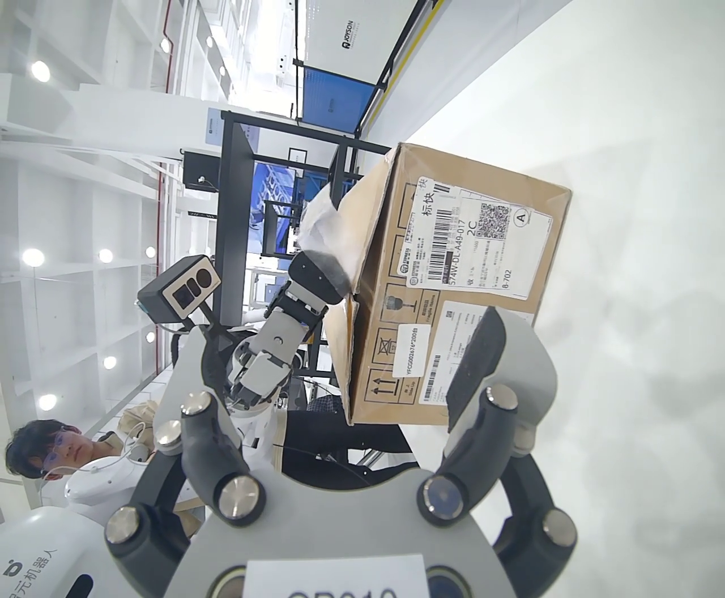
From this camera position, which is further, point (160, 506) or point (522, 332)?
point (522, 332)

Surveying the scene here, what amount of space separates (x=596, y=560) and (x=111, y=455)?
126.3 cm

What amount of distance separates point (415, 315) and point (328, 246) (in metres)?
0.10

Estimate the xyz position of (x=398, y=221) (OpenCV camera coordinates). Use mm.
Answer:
(33, -58, 212)

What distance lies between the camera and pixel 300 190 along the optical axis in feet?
10.73

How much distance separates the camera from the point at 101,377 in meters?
4.04

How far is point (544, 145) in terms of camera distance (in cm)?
24.9

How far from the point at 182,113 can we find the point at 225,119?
326.8cm

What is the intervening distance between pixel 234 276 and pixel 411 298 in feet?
2.83

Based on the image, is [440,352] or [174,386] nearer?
[174,386]

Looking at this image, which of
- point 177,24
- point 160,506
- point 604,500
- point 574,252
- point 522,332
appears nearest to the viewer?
point 160,506

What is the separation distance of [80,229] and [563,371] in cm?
554.9

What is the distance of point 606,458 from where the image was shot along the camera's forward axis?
175 mm

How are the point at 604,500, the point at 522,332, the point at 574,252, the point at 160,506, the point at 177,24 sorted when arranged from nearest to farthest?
the point at 160,506 < the point at 522,332 < the point at 604,500 < the point at 574,252 < the point at 177,24

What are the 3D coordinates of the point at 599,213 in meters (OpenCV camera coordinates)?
(0.185, -0.063, 0.195)

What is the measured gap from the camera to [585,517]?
0.597 feet

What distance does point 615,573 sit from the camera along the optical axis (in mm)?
154

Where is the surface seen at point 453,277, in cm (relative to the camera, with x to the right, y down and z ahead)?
(8.3, -1.6, 23.1)

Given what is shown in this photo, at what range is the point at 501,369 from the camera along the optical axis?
77 mm

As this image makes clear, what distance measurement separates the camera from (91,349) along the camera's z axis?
3924 millimetres

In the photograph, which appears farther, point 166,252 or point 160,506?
point 166,252

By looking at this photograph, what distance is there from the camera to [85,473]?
449 millimetres

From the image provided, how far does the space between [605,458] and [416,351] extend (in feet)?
0.49
